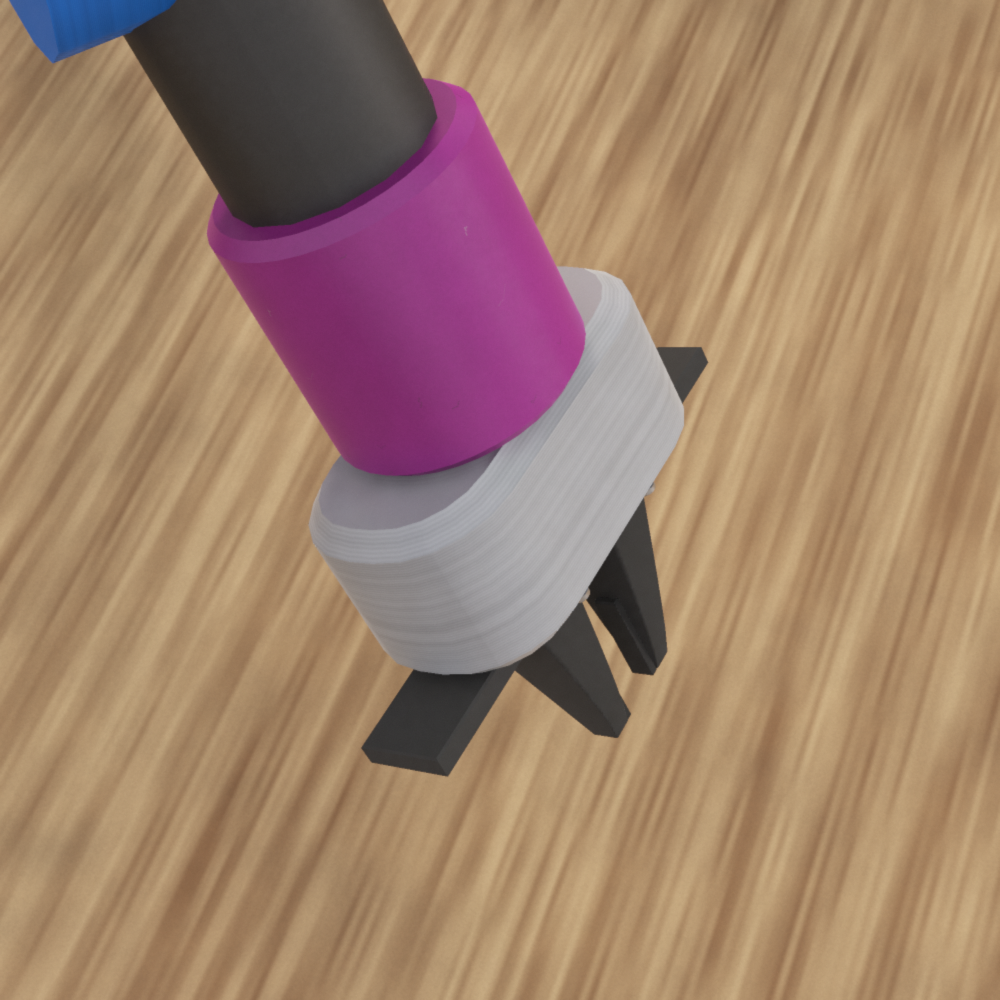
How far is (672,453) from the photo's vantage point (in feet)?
1.930

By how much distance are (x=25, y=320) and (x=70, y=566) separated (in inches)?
3.77

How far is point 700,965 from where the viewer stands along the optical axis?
50.8cm

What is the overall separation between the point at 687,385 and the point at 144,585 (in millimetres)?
201

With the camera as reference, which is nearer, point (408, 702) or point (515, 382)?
point (515, 382)

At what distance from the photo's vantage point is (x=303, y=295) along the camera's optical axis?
35.2 cm

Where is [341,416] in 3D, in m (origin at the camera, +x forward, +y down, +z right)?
(0.376, -0.017, -0.033)

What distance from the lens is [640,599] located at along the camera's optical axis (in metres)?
0.444

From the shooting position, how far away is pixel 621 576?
1.439 feet

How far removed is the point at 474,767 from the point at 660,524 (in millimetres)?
100

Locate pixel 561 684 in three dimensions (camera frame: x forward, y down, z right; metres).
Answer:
(0.430, 0.043, 0.014)

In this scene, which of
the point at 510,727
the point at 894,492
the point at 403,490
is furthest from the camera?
the point at 894,492

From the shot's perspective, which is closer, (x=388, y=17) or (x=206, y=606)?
(x=388, y=17)

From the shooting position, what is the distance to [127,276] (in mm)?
621

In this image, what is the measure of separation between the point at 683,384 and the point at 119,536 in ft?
0.687

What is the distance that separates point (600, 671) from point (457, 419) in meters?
0.092

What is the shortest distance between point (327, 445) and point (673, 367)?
0.554ft

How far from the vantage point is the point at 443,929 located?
0.513 meters

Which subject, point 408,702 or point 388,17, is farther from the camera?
point 408,702

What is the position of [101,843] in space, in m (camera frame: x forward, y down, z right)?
(0.525, 0.099, -0.114)

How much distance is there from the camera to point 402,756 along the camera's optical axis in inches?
15.34

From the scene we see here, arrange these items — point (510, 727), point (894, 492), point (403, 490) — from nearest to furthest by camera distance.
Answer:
point (403, 490)
point (510, 727)
point (894, 492)

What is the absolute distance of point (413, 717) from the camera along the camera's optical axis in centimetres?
39.6
